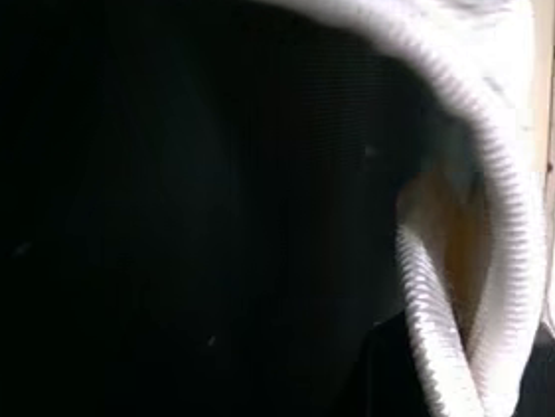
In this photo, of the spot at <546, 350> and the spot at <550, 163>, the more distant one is the spot at <550, 163>.
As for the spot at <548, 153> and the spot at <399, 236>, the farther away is the spot at <548, 153>.
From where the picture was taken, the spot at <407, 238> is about 6.8 centimeters away.
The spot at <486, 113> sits 6.1 centimeters from the camera.
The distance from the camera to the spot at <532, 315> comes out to 6.4 centimeters.
